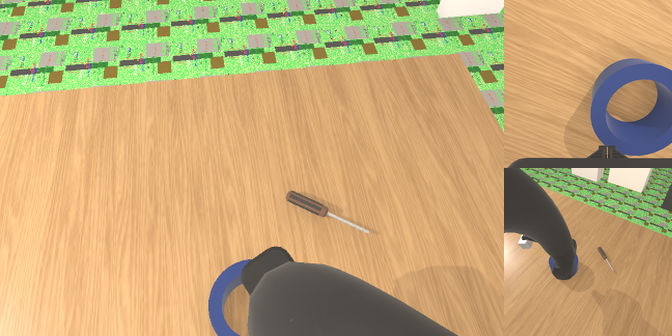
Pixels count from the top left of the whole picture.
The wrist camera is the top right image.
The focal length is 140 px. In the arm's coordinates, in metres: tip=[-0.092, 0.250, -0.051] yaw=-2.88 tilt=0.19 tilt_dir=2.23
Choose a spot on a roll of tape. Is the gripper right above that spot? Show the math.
Roll of tape: pixel (650, 126)
Where the gripper would land: (606, 140)
Gap right in the image ≈ 0.059 m
Gap up in the image ≈ 0.000 m
Image right, in the arm's axes = (cos(yaw), sin(yaw)) = (cos(-2.88), sin(-2.88)) = (-0.966, -0.259)
Image up, in the arm's axes = (-sin(yaw), cos(yaw)) = (0.259, -0.966)
Move = gap right × image right + gap up × image up = 0.059 × (-0.966, -0.259) + 0.000 × (0.259, -0.966) = (-0.057, -0.015) m
Target = tip + move = (-0.092, 0.250) + (-0.057, -0.015) = (-0.149, 0.235) m
Length of the move = √((-0.057)² + (-0.015)²) = 0.059 m
Lined up (within 0.02 m)? 0.059 ≥ 0.02, so no
